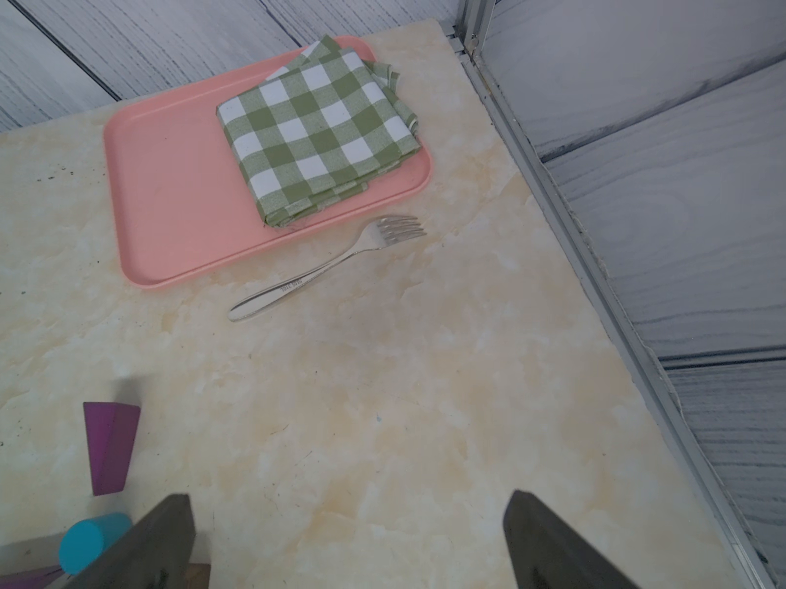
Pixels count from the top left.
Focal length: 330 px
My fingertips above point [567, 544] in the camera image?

yes

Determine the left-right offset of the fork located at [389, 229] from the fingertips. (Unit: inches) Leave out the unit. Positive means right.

+1.2

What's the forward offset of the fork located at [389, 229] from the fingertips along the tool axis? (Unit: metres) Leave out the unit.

0.238

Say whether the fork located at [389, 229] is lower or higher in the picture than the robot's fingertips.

higher

